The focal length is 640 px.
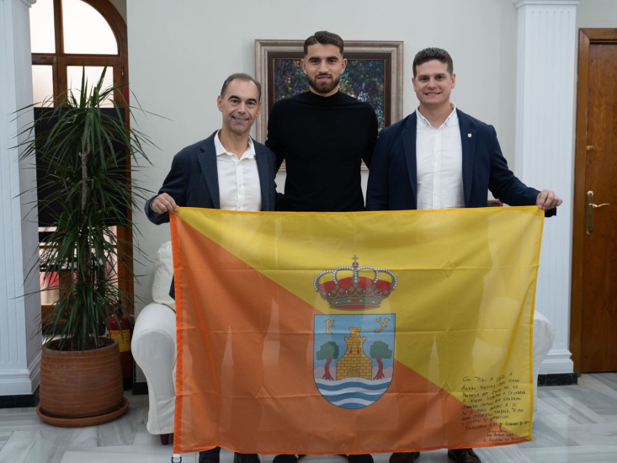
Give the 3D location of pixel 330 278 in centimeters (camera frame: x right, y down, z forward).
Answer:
(8, 17, 229)

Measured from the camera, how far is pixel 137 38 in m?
3.64

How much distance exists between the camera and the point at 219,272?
2.27 m

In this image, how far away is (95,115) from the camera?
3.23 meters

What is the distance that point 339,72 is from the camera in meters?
2.52

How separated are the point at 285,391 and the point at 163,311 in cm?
116

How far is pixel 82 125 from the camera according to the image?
3272 millimetres

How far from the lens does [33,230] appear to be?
367 cm

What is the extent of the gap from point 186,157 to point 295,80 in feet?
4.92

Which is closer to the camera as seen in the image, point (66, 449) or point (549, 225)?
point (66, 449)

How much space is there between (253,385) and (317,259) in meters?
0.50

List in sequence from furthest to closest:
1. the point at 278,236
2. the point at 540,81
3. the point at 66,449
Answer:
1. the point at 540,81
2. the point at 66,449
3. the point at 278,236

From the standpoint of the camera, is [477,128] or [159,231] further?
[159,231]

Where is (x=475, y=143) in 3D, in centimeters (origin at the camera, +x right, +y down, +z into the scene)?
(65, -34, 246)

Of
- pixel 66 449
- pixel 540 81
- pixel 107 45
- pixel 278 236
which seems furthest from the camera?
pixel 107 45

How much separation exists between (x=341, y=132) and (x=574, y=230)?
6.97 feet

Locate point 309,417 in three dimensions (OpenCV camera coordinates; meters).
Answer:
(0.00, 0.67, 2.30)

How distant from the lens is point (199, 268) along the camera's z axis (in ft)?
7.45

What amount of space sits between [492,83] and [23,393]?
10.7 ft

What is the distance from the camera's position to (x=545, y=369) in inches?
153

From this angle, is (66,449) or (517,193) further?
(66,449)

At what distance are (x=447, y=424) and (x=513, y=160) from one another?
2085mm

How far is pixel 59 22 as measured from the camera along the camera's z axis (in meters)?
5.00
